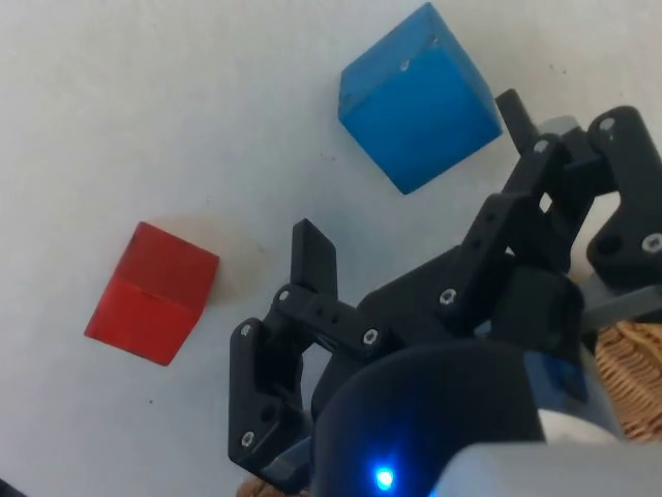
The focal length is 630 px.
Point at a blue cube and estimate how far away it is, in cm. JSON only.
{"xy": [420, 98], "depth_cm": 24.6}
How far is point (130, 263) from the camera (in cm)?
32.6
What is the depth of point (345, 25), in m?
0.280
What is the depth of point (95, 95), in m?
0.307
